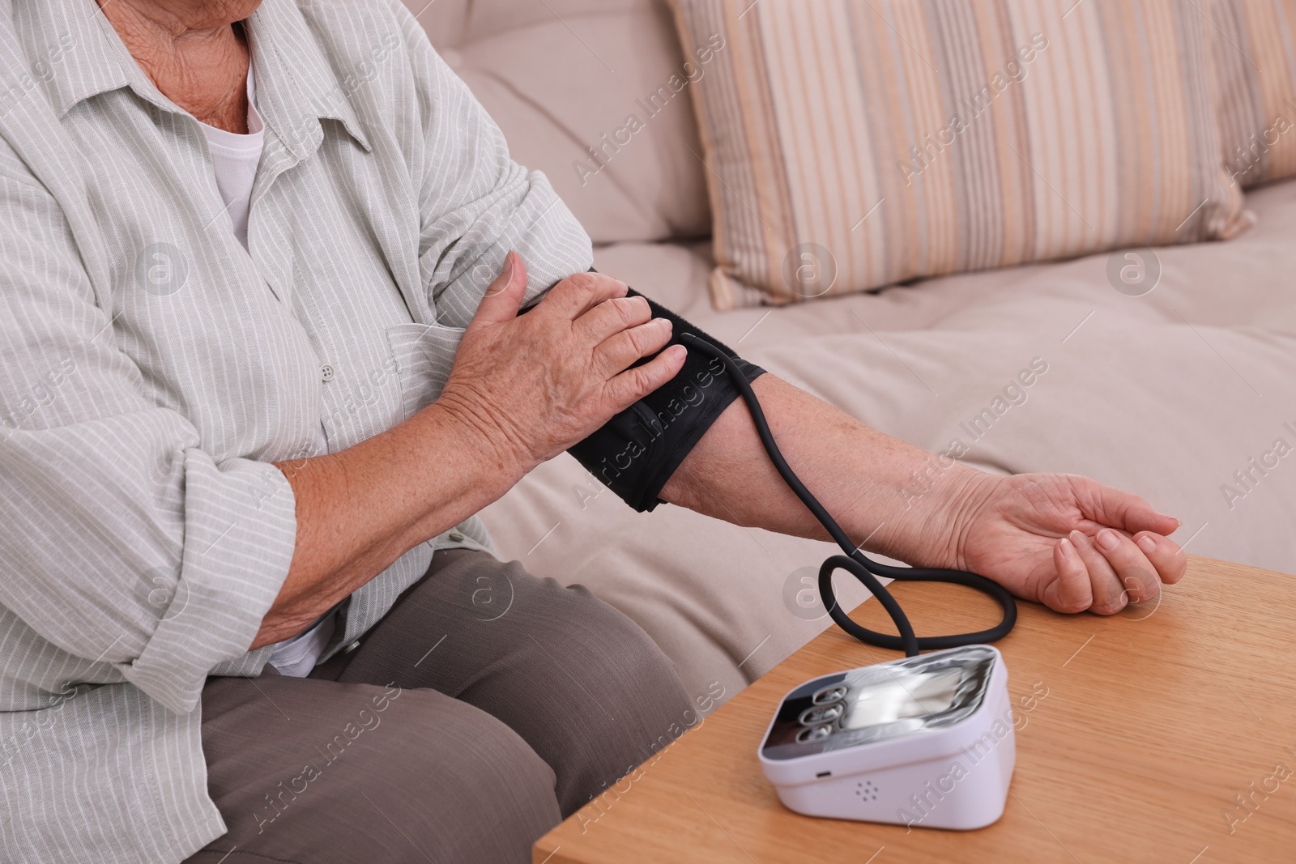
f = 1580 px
The distance from the camera to the black rubber tube is 95.5 cm.
